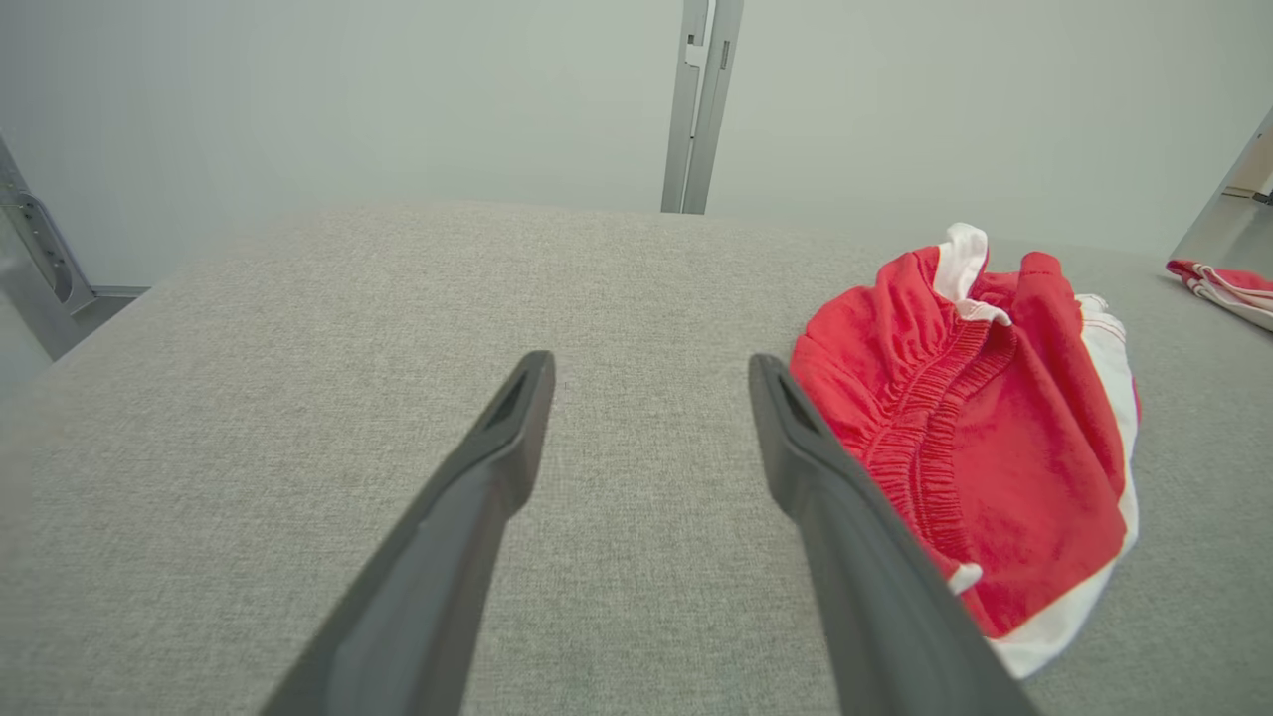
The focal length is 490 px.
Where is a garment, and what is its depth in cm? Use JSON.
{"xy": [961, 371], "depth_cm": 24.4}
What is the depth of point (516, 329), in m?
0.29
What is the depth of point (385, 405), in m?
0.23
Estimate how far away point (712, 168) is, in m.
0.76
